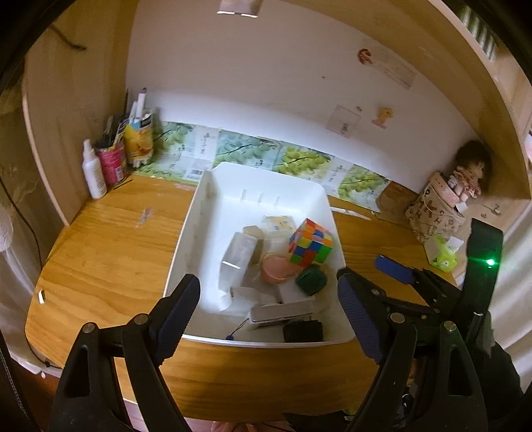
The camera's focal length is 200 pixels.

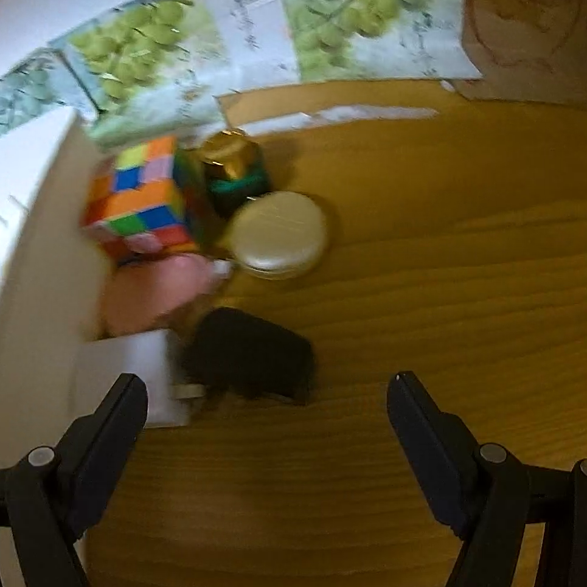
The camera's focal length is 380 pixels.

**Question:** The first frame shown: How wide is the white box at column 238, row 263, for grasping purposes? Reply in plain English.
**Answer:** It measures about 3.3 cm.

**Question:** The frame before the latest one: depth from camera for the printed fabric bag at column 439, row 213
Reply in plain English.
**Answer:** Around 48.7 cm.

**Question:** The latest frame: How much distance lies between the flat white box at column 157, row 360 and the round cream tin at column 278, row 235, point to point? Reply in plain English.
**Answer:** 9.0 cm

